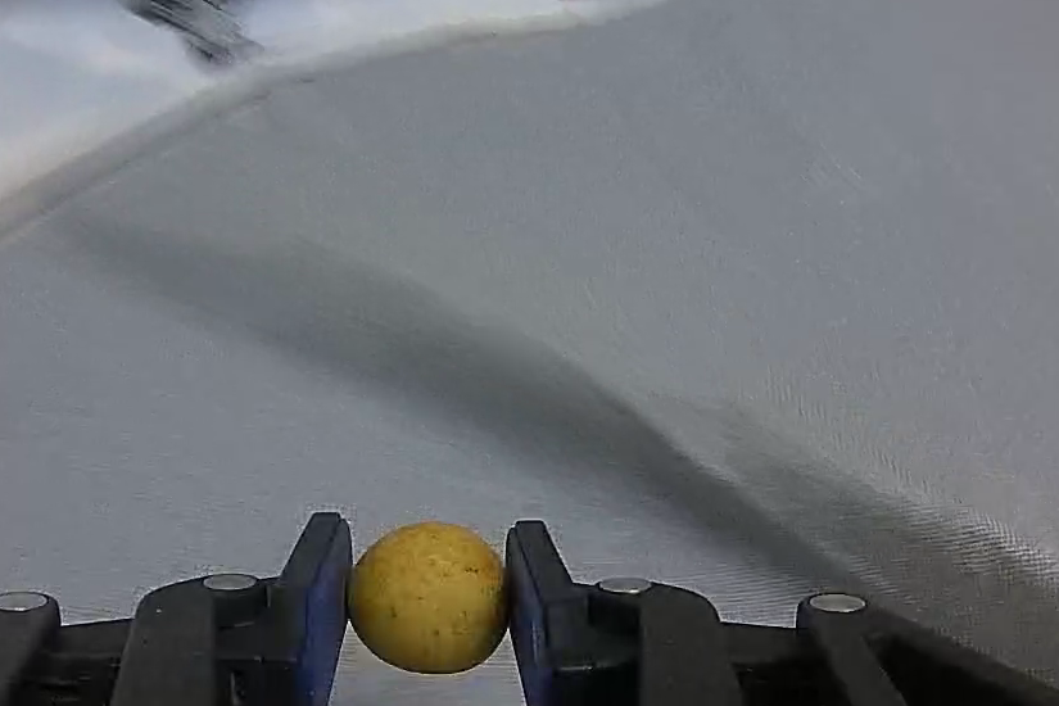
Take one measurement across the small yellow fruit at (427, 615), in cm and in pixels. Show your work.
True span ≈ 2.0 cm
Edge pixels: (427, 521), (427, 673)
Span in the image = 673 - 521 = 152 px
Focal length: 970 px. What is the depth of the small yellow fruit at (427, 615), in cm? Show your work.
Depth = focal length × true span / span in the image = 970 × 2.0 / 152 = 12.8 cm
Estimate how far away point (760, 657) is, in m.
0.089
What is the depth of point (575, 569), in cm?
24.3
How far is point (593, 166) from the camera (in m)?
0.402
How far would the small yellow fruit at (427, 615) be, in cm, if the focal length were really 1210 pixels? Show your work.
Depth = focal length × true span / span in the image = 1210 × 2.0 / 152 = 15.9 cm
